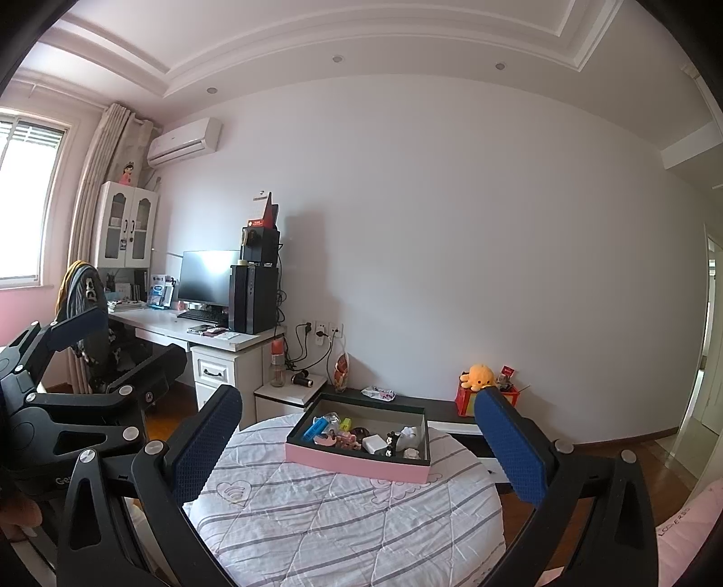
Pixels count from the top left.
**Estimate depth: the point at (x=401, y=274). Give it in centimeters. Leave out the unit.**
155.2

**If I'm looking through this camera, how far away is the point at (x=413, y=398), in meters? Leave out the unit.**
1.555

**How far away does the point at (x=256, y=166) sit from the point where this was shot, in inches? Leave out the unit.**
66.8

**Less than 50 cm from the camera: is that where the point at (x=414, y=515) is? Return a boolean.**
True

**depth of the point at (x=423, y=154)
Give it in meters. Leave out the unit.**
1.477

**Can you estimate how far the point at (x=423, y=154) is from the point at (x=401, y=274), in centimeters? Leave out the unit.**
76.4

